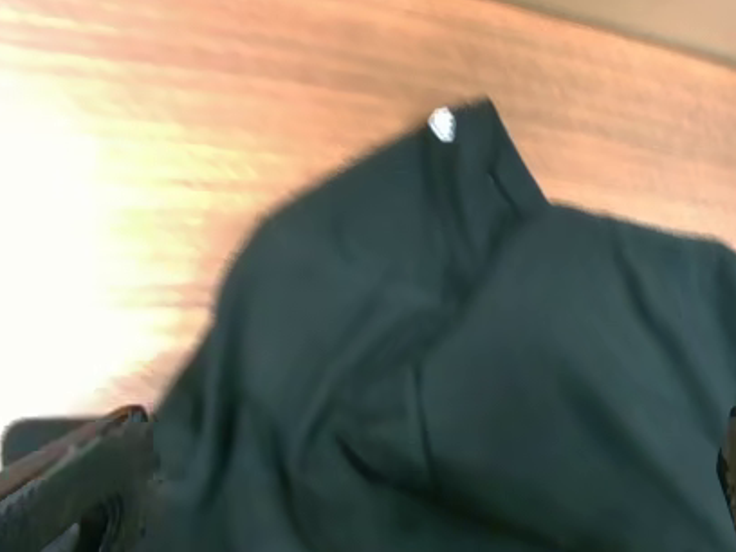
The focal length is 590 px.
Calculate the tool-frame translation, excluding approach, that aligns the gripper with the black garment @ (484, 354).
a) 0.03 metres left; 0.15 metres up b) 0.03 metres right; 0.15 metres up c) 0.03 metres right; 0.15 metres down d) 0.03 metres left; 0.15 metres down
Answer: c
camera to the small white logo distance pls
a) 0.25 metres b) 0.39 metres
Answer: b
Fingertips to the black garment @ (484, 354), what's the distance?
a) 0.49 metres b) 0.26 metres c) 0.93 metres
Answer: b
